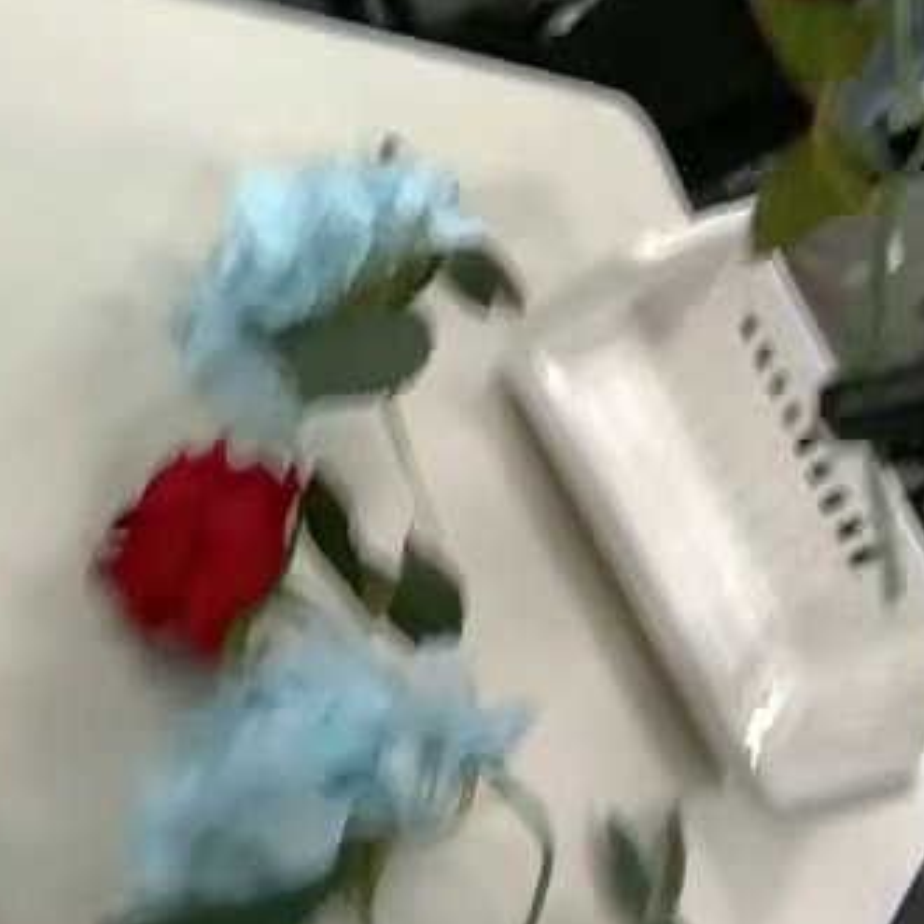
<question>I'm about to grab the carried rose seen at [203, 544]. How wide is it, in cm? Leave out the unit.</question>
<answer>7.6</answer>
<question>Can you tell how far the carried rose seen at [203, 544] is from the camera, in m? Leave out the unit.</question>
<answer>0.397</answer>
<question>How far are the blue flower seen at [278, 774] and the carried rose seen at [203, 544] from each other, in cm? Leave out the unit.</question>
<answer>8.6</answer>
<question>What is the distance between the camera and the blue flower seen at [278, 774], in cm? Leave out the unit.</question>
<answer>38.0</answer>
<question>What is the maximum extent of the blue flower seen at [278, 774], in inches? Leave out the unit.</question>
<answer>5.2</answer>
